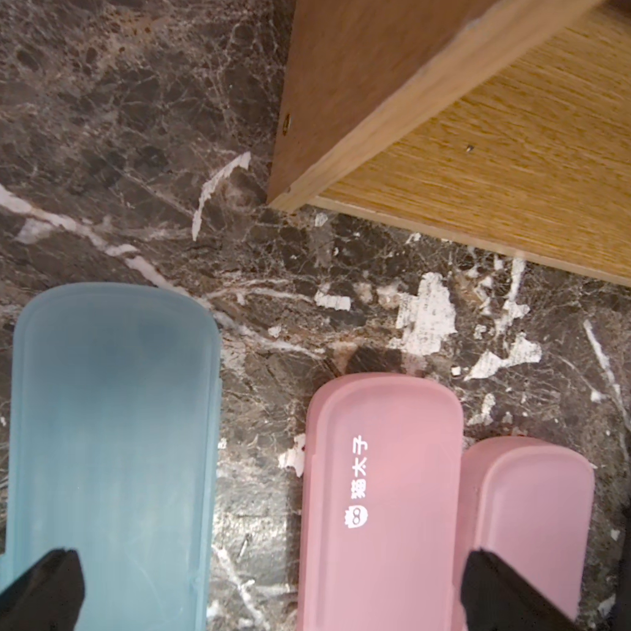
- Tell me which way, left or right, the TCP should go for the pink case at (382, 514).
- Right, as far as I can tell.
- Along the approach axis only, how far from the fingertips to the teal case at (115, 430)? A rough figure will do.
- Approx. 6 centimeters.
- Compute the lateral displacement of the teal case at (115, 430) from the center of the fingertips. A rough figure will do.
- Around 6 centimeters left.
- Does the TCP fall short of the pink case at (382, 514) after 3.3 centimeters along its heading?
- yes
